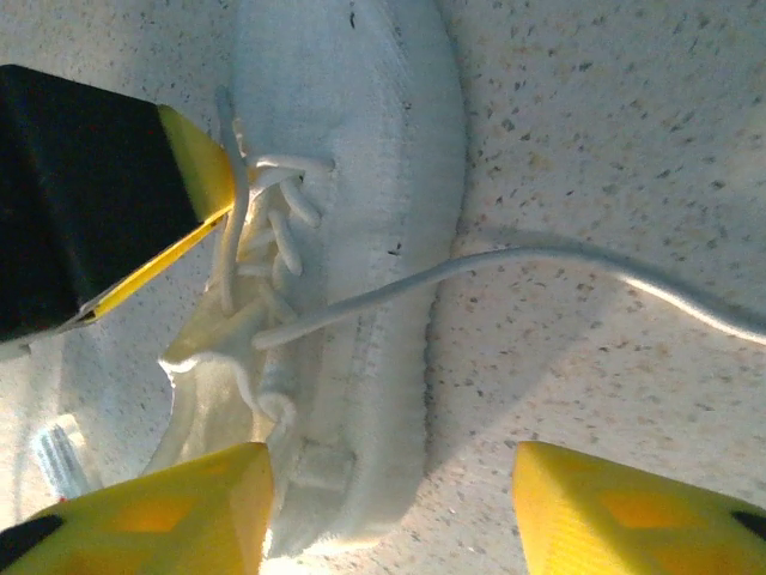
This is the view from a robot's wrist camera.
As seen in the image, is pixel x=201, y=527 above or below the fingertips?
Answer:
below
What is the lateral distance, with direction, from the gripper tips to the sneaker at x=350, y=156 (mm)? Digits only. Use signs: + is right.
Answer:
-14
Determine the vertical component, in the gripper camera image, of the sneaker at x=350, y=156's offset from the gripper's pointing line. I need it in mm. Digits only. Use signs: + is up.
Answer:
43
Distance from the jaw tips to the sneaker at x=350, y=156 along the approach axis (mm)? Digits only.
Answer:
94
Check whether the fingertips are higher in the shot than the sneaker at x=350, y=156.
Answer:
no
